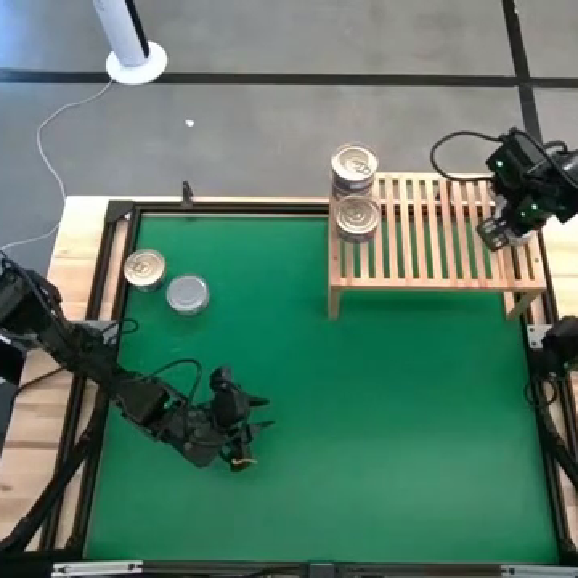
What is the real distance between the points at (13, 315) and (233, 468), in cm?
41.7
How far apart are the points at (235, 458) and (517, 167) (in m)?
0.643
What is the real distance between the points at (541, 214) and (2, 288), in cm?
77.2
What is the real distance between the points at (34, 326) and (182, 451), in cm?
28.2
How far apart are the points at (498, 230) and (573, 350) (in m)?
0.254
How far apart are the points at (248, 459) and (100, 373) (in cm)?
28.3
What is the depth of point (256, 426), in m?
0.908
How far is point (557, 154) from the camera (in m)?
0.744
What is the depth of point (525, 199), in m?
0.794
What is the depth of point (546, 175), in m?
0.706
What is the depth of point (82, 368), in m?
0.705
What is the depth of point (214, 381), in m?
0.925
